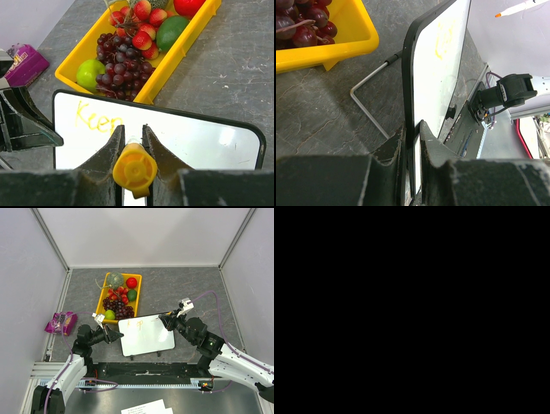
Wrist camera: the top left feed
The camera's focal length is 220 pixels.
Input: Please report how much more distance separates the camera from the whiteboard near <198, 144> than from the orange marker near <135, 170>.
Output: 16.5 centimetres
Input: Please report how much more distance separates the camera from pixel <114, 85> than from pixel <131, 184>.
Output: 35.0 centimetres
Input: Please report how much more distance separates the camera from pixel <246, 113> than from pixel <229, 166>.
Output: 13.4 centimetres
